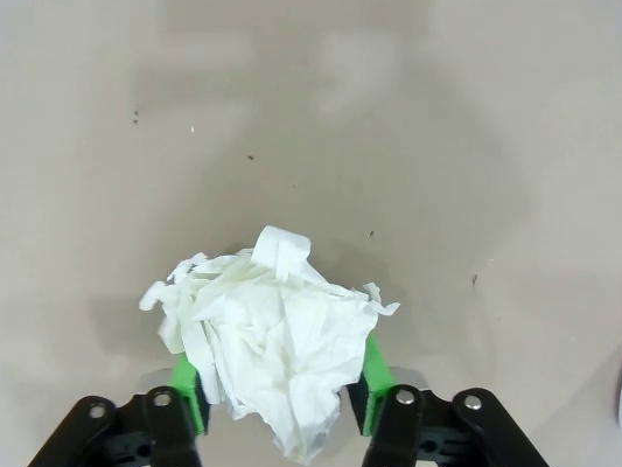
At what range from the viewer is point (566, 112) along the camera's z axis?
0.121 meters

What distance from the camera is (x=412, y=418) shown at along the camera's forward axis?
0.092 metres

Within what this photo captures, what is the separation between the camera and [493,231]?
0.450ft

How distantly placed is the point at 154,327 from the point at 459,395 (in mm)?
106

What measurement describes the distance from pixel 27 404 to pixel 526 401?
0.788ft

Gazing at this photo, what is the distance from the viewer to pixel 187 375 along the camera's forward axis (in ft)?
0.360

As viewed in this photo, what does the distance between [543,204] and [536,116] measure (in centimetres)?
3.2

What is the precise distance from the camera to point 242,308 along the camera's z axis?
0.373 feet

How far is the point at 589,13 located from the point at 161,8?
0.137 metres

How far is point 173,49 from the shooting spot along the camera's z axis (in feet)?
0.360

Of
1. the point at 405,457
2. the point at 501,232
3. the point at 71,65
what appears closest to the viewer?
the point at 405,457

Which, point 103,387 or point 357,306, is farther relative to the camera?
point 103,387

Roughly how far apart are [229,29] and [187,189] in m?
0.050

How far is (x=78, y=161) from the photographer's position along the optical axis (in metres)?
0.120

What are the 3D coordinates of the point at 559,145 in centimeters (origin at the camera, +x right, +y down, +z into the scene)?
(8.5, -3.0, 12.6)

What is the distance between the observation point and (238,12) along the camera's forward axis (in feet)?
0.351

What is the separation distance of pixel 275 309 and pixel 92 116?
0.265ft

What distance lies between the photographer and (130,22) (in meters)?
0.105

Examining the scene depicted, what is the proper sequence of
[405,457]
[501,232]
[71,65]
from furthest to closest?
[501,232]
[71,65]
[405,457]

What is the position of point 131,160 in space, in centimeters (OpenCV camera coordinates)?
(-5.5, -2.3, 12.2)

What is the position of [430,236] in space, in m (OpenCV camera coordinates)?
(0.039, 0.001, 0.137)

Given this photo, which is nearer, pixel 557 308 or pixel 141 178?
pixel 141 178

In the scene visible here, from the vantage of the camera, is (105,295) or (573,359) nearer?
(105,295)
